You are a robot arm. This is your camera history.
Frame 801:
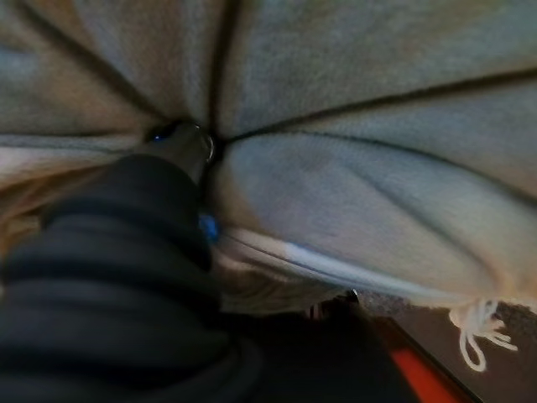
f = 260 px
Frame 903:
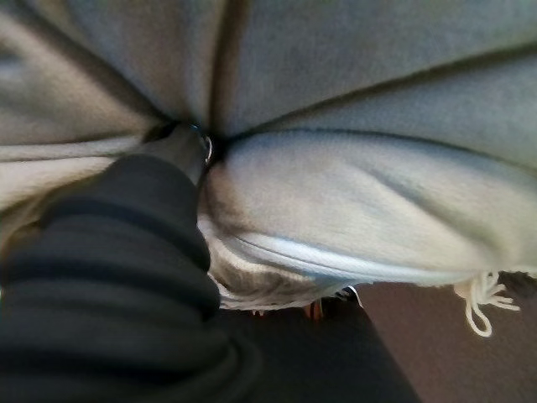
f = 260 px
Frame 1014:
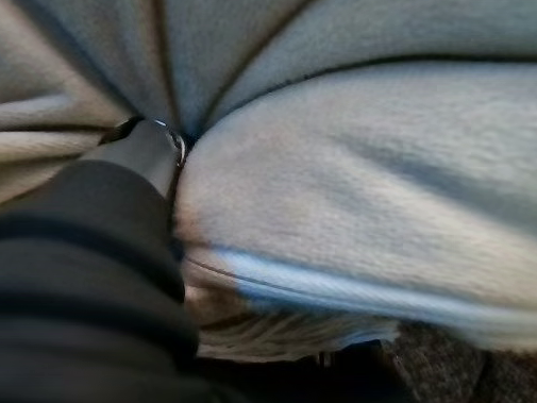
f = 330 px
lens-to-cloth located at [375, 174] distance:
7 centimeters
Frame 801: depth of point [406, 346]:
97 centimeters
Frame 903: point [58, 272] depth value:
4 centimeters
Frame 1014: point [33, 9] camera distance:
7 centimeters
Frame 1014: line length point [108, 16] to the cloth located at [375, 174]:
7 centimeters
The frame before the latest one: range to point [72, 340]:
4 centimeters
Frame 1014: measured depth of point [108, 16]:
7 centimeters
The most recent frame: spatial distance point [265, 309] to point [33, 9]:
9 centimeters
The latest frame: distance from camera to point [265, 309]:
8 centimeters
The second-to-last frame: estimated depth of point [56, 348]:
4 centimeters
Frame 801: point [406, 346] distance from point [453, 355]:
16 centimeters
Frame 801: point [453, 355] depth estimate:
83 centimeters
